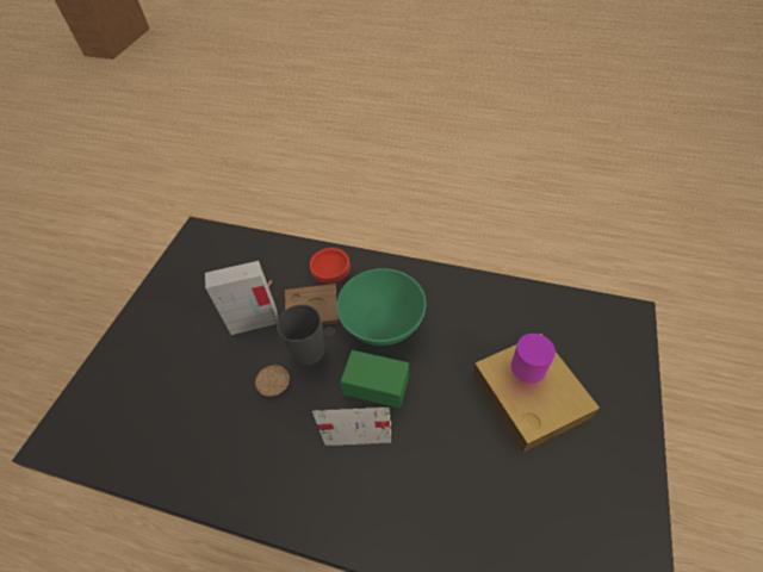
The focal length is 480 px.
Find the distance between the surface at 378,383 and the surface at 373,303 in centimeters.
17.1 centimetres
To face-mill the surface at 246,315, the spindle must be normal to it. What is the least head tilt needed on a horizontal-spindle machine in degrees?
0 deg
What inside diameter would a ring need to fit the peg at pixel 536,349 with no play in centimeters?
5.1 centimetres
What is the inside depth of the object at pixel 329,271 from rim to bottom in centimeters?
1.2 centimetres
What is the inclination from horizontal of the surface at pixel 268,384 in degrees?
0 deg
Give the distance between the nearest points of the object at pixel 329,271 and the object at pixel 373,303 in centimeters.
5.6 centimetres
